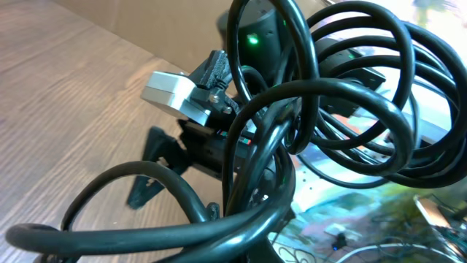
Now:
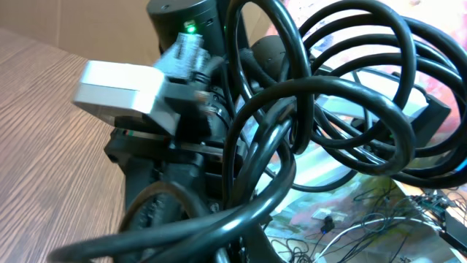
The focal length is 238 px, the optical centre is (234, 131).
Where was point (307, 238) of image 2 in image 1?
[316, 252]
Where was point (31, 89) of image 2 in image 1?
[87, 66]
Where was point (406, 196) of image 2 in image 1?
[429, 224]
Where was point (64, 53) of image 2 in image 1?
[116, 38]
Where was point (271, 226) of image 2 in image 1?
[282, 234]
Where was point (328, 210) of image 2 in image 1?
[342, 226]
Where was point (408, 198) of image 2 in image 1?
[431, 227]
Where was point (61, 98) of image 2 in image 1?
[111, 78]
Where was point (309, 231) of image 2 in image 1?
[319, 244]
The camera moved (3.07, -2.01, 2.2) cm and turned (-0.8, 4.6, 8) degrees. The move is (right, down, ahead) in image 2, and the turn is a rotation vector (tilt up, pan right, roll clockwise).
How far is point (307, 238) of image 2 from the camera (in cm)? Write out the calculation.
Match in image 1: (316, 252)
Lens distortion: small
With the camera's turn undone = (316, 252) rotated by (0.8, -4.6, -8) degrees = (310, 234)
Shift in y = 234 − 238 = -4 px, too small to triangulate
Estimated depth ≈ 167.5 cm
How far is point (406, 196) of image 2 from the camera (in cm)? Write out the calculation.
Match in image 1: (429, 224)
Lens distortion: small
With the camera's turn undone = (429, 224) rotated by (0.8, -4.6, -8) degrees = (408, 190)
Shift in y = 190 − 196 = -6 px, too small to triangulate
Estimated depth ≈ 109.2 cm
